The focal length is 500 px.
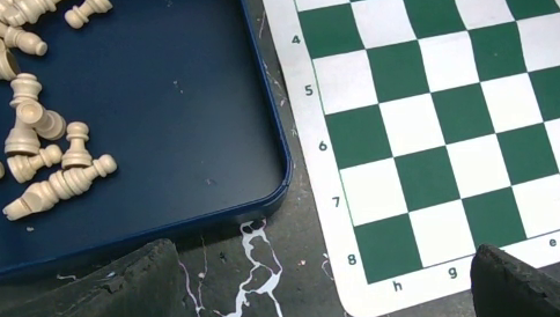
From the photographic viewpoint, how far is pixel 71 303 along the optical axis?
9.6 centimetres

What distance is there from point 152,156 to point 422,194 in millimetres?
172

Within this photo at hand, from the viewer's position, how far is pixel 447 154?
322 millimetres

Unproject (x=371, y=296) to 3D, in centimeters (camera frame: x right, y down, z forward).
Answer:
(5.7, 8.5, 30.1)

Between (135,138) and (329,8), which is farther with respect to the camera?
(329,8)

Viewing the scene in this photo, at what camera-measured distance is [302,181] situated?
31.5 centimetres

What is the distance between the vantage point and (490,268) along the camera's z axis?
124 mm

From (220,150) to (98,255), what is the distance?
93 mm

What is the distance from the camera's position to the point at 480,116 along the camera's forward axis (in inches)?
12.93

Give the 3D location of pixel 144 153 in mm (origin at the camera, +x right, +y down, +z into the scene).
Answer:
(-82, -3, 318)

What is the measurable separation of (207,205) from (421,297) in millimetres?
145

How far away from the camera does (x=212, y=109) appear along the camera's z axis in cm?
32.5

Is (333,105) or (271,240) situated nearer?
(271,240)

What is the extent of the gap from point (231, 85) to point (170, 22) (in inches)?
2.25

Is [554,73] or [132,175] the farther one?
[554,73]

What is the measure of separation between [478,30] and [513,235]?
143 millimetres

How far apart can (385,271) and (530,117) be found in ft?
0.482

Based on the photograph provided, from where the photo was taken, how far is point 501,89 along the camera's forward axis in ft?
1.093

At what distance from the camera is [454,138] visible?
1.064ft

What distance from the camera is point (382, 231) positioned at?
0.309 meters

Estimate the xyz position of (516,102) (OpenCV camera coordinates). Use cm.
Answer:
(16.2, -3.9, 33.1)
